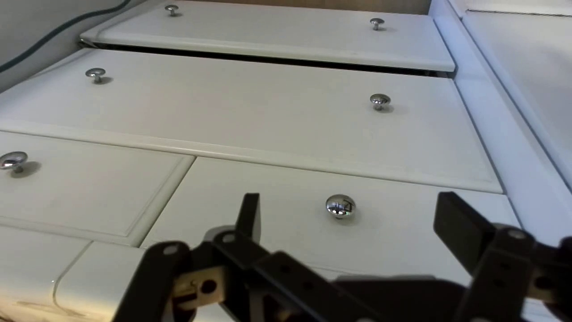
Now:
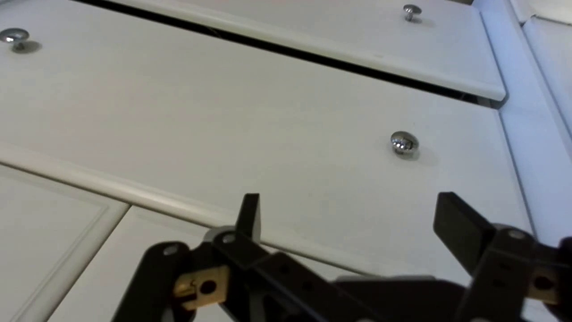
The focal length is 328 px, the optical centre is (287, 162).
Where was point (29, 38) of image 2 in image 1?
[104, 74]
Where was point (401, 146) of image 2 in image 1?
[378, 102]
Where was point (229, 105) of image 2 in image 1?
[251, 97]
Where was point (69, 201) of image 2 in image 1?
[156, 158]
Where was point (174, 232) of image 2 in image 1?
[230, 171]
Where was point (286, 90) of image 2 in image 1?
[290, 84]
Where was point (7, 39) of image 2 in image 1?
[91, 75]
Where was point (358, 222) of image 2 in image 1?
[353, 150]
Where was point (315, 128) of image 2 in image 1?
[315, 103]
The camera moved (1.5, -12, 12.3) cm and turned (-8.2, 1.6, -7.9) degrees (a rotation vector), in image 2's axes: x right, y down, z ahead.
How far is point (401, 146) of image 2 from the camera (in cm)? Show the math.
In image 1: (378, 102)
Lens distortion: small
Corrected for the turn = (378, 102) rotated by (8.2, -1.6, 7.9) degrees = (382, 66)
Parallax in y = 66 − 146 = -80 px
Pixels from centre = 66 − 162 = -96 px
Depth = (focal length × move down − pixels from centre × move ahead) / parallax = (328 × (-12) − (-96) × 12.3) / (-80) = (-3936 − (-1180.8)) / (-80) = -2755.2 / (-80) = 34.4 cm
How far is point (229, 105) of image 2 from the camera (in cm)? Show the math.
In image 1: (251, 97)
Lens distortion: small
Corrected for the turn = (251, 97) rotated by (8.2, -1.6, 7.9) degrees = (253, 41)
Parallax in y = 41 − 105 = -64 px
Pixels from centre = 41 − 162 = -121 px
Depth = (focal length × move down − pixels from centre × move ahead) / parallax = (328 × (-12) − (-121) × 12.3) / (-64) = (-3936 − (-1488.3)) / (-64) = -2447.7 / (-64) = 38.2 cm
